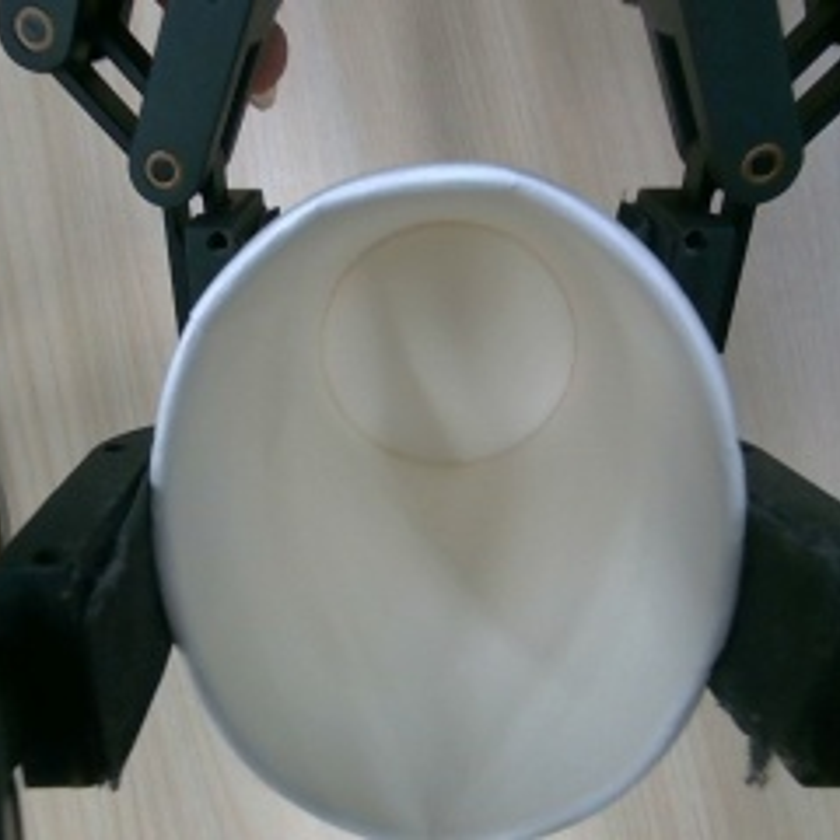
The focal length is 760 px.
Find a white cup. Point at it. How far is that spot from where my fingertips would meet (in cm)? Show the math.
Where the fingertips would meet: at (421, 471), depth ≈ 11.4 cm
White cup: at (446, 470), depth ≈ 12.9 cm
Ahead = object depth − fingertip depth = 12.9 − 11.4 = 1.5 cm
Right of the fingertips ≈ 0.6 cm
Down from the fingertips ≈ 0.1 cm
Straight-line distance = √(ahead² + right² + down²) = √(1.5² + 0.6² + 0.1²) = 1.6 cm
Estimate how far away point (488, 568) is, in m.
0.104
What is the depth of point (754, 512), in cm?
7.4
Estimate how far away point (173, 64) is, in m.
0.081
